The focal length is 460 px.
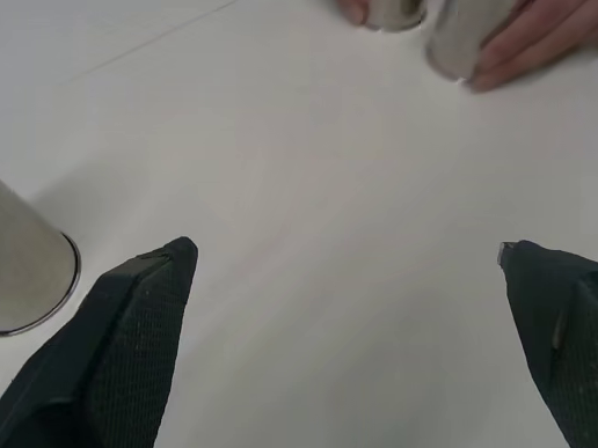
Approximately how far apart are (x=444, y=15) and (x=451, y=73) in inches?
1.46

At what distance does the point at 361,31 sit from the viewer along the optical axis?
0.32 meters

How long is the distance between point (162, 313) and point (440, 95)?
0.841ft

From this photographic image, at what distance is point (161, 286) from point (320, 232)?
0.520ft

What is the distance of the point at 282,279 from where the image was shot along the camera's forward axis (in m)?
0.22

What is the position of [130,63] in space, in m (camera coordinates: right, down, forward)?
(-0.115, -0.110, 0.311)

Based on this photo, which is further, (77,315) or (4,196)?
(4,196)

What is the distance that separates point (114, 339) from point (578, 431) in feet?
0.24

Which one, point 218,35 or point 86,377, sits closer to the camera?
point 86,377

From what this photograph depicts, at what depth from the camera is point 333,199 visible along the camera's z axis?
9.73 inches

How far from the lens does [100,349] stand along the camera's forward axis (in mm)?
61

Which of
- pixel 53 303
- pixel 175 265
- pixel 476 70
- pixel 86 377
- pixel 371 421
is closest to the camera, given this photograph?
pixel 86 377

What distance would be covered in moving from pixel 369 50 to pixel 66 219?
0.722ft

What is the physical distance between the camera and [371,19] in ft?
1.05

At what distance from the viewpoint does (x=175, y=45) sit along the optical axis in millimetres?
320

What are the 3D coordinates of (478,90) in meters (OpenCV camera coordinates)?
(0.115, -0.086, 0.288)

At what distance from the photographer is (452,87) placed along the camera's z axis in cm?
29.2

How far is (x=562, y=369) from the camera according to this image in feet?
0.24

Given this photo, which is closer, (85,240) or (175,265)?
(175,265)

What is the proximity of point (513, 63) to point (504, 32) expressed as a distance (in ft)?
0.07

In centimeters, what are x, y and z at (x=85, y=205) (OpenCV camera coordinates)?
(-11.7, -1.0, 25.3)

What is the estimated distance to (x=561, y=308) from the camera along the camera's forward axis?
0.07 m

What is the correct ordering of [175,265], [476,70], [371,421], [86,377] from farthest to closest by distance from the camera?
[476,70] → [371,421] → [175,265] → [86,377]
